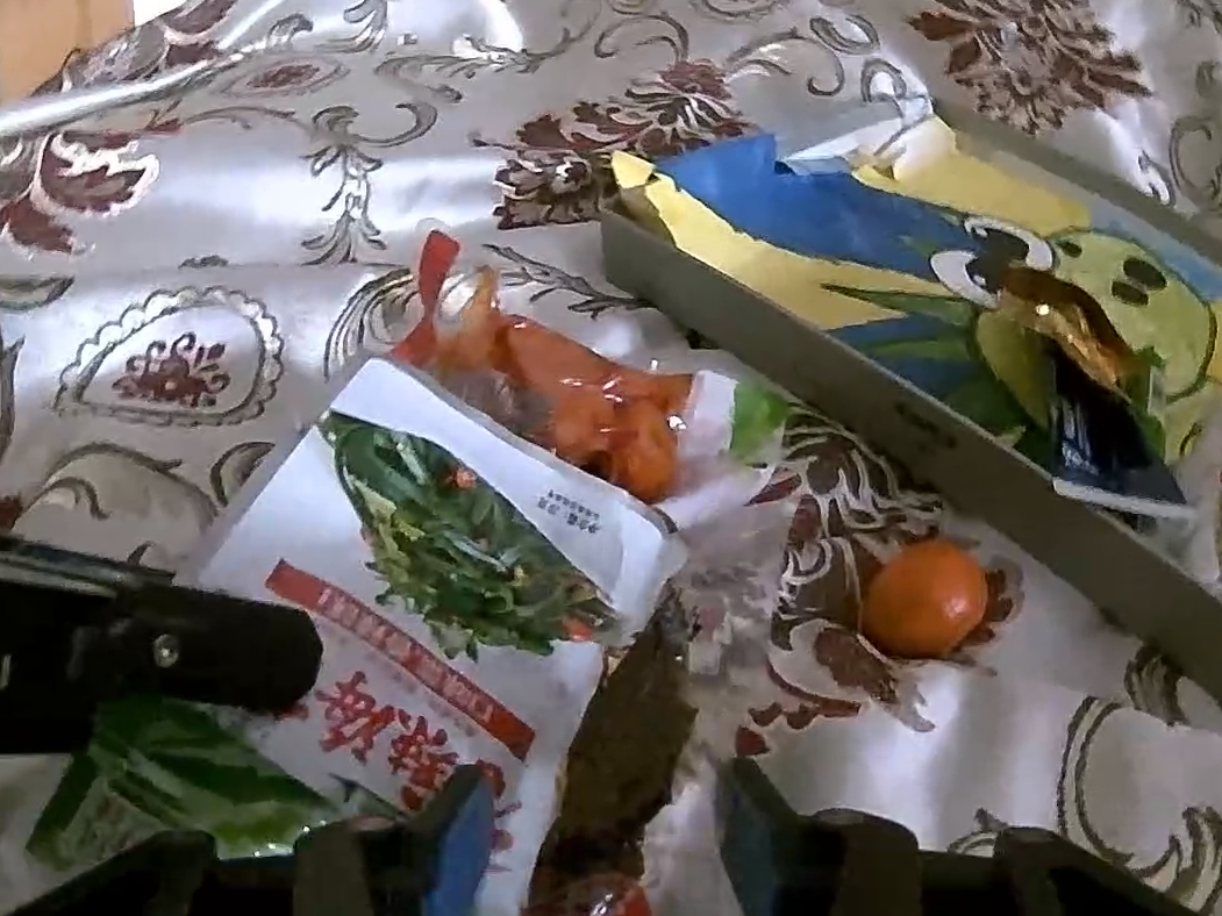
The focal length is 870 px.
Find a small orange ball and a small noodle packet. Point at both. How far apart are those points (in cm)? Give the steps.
Small orange ball: pixel (924, 601), depth ≈ 21.4 cm
Small noodle packet: pixel (647, 434), depth ≈ 26.4 cm
Gap across the image ≈ 8.6 cm
Depth gap = 26.4 - 21.4 = 5.0 cm
Total distance = √(gap across the image² + depth gap²) = √(8.6² + 5.0²) = 9.9 cm
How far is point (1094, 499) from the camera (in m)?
0.21
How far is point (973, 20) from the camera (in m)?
0.43
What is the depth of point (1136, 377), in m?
0.27
